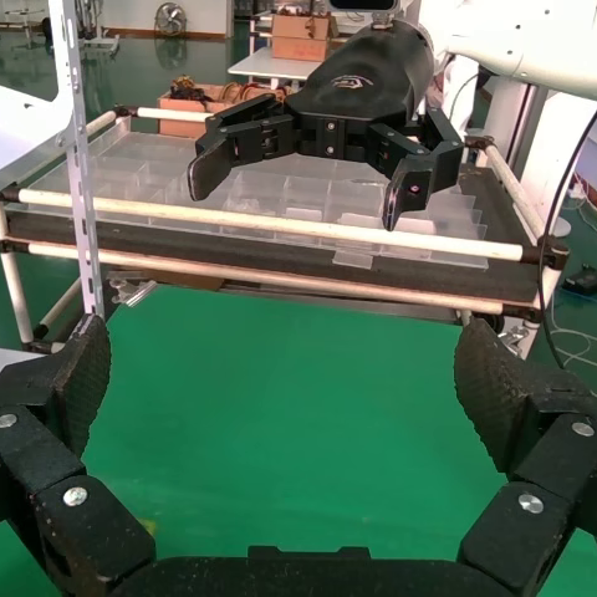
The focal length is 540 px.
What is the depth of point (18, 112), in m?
0.660
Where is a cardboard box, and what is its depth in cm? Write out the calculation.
Position in the image: (304, 34)
Endpoints: (273, 38), (331, 38)
Apparent size = 331 - 273 = 58 px
Physical size ≈ 38.3 cm
Distance = focal length × physical size / apparent size = 540 × 38.3 / 58 = 356.6 cm
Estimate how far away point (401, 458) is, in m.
0.605
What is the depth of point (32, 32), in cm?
494.3
